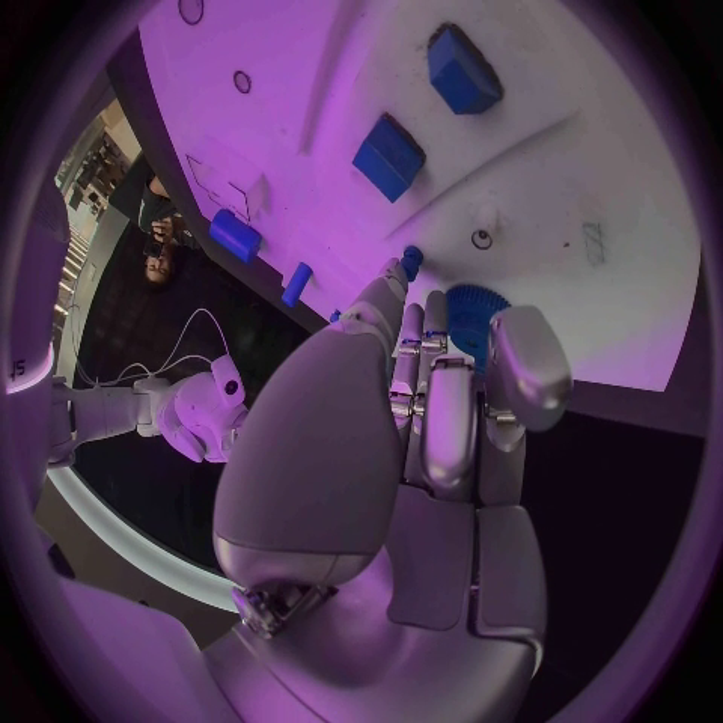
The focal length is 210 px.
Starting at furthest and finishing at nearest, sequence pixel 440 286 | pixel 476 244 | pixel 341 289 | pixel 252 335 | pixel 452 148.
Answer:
pixel 252 335, pixel 341 289, pixel 440 286, pixel 476 244, pixel 452 148

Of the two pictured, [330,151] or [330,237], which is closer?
[330,151]

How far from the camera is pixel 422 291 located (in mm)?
153

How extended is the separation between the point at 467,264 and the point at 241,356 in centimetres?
113.9

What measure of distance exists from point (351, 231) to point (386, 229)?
35 millimetres

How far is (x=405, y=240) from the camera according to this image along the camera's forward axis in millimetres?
117

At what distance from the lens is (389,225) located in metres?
0.105

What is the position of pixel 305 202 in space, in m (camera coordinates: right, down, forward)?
(-0.044, -0.095, 0.131)

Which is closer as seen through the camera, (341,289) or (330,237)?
(330,237)

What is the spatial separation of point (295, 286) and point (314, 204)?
77 millimetres

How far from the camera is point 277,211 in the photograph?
0.155m

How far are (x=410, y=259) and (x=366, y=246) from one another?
4.2 cm

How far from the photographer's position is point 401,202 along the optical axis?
87mm

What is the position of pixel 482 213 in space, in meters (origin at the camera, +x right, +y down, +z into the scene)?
(0.053, -0.054, 0.073)

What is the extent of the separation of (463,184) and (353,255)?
0.350 ft

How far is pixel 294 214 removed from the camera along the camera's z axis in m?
0.150

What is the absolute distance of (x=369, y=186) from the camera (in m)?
0.088

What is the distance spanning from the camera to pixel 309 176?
0.352 ft

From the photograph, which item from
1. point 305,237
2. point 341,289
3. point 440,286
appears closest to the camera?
point 440,286

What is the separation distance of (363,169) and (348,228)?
7.5 cm

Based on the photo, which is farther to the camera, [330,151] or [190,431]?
[190,431]

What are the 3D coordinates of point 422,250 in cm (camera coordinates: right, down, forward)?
(3.6, -5.6, 11.7)

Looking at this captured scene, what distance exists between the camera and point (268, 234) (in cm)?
20.1
